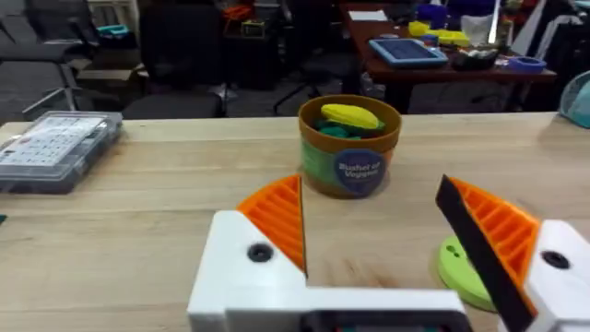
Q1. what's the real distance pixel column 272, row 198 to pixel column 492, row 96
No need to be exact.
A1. approx 2.9 m

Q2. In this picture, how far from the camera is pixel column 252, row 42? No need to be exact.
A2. About 2.4 m.

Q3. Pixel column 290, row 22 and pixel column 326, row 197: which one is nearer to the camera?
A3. It's pixel column 326, row 197.

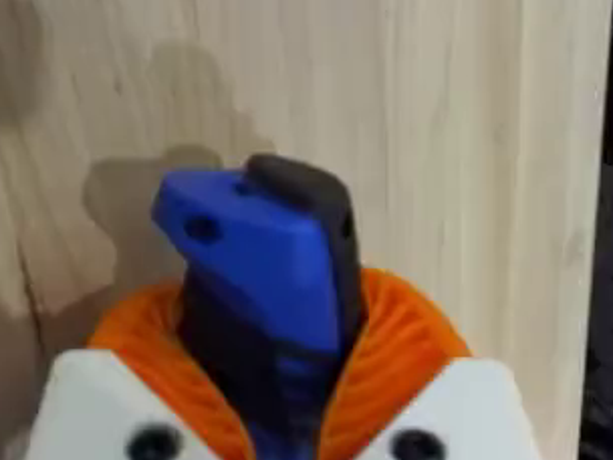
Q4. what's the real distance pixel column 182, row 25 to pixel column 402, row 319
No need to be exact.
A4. approx 0.1 m

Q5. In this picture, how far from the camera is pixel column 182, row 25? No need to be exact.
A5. About 0.2 m.

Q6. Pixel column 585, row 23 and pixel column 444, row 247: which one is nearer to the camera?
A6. It's pixel column 444, row 247.

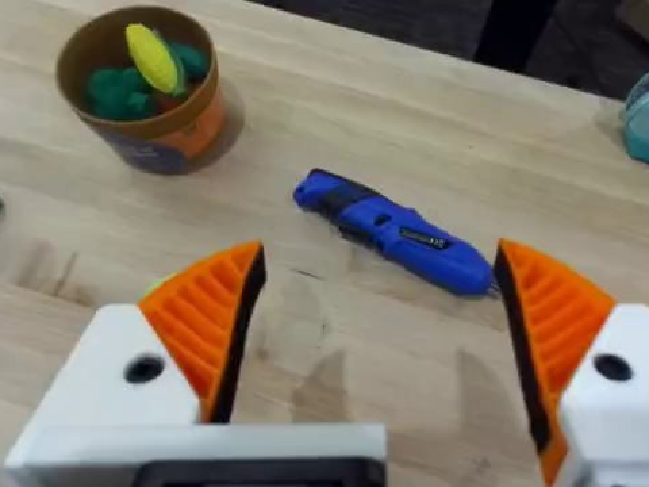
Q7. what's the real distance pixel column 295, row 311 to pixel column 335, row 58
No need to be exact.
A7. approx 0.3 m

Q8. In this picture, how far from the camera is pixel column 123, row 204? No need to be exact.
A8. About 0.5 m.

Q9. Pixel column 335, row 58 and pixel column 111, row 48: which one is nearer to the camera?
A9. It's pixel column 111, row 48.

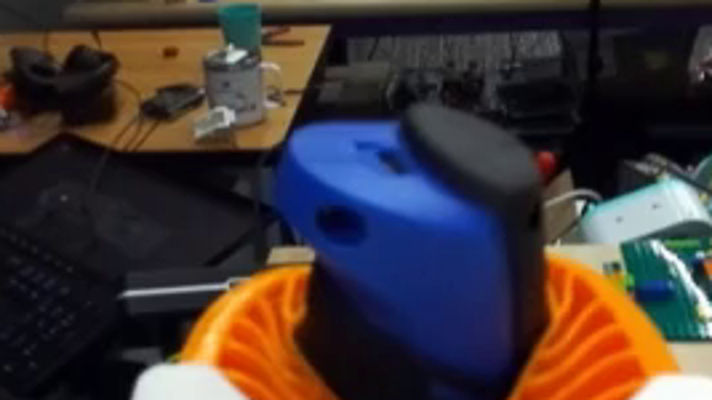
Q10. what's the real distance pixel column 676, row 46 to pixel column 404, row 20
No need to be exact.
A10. approx 0.7 m

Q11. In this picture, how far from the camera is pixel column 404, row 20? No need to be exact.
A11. About 2.1 m.

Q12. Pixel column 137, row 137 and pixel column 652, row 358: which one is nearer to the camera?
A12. It's pixel column 652, row 358.

